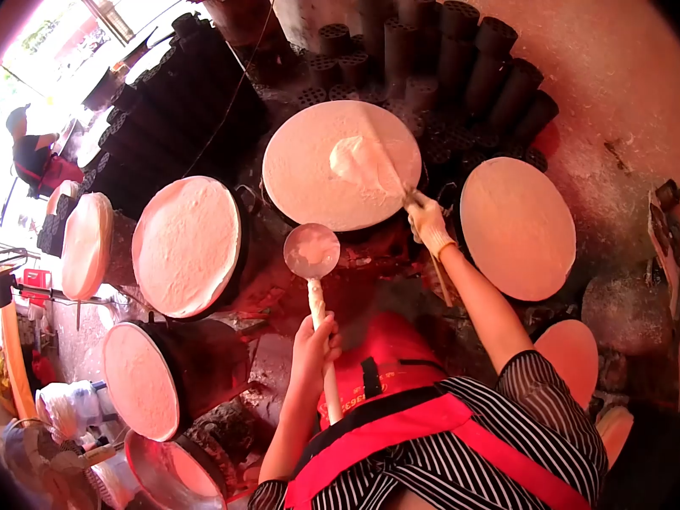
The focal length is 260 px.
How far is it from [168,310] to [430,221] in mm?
656

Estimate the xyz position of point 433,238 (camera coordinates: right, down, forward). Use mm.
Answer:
(168, -30, 451)

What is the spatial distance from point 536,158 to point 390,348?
803 mm

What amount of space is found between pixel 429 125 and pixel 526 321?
0.67m

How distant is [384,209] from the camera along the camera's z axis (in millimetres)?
557

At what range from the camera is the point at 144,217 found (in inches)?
24.57

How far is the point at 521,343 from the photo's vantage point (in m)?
0.30

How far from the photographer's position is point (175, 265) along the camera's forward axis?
1.886 ft

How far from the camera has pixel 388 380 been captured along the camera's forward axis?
42.7 cm

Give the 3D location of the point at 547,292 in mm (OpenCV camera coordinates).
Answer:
(509, 87, 488)

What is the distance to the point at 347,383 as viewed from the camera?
0.49 m

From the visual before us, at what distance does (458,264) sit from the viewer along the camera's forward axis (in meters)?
0.41

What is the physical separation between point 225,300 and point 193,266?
118 millimetres

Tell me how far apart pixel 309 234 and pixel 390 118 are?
0.39 m

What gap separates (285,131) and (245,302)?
50.3cm

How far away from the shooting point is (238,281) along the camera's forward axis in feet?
1.96

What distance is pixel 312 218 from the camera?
0.56m

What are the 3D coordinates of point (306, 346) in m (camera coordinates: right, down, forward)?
(-0.047, 0.125, 0.344)
